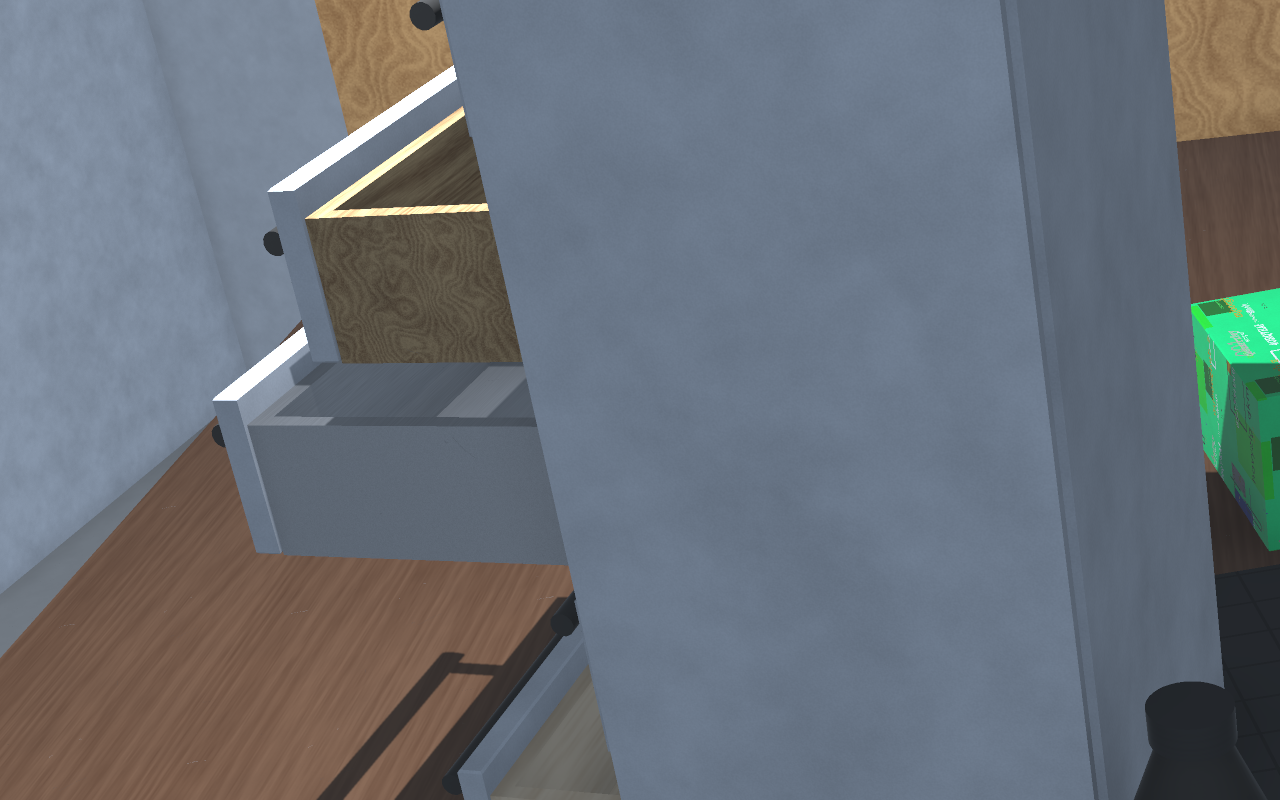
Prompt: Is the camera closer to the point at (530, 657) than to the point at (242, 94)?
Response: yes

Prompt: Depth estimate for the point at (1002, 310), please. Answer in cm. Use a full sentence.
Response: The distance from the camera to the point at (1002, 310) is 68.6 centimeters.

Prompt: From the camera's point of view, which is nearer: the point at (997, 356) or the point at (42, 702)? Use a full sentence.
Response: Of the two, the point at (997, 356) and the point at (42, 702), the one nearest the camera is the point at (997, 356).

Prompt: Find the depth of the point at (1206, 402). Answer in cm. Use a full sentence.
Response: In this image, the depth of the point at (1206, 402) is roughly 119.4 centimeters.

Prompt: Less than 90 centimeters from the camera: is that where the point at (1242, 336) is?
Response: no

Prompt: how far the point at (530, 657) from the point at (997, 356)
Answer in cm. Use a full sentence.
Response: The point at (530, 657) and the point at (997, 356) are 51.3 centimeters apart.

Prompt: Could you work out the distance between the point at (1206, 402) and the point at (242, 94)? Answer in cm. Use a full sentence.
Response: The distance separating the point at (1206, 402) and the point at (242, 94) is roughly 303.2 centimeters.

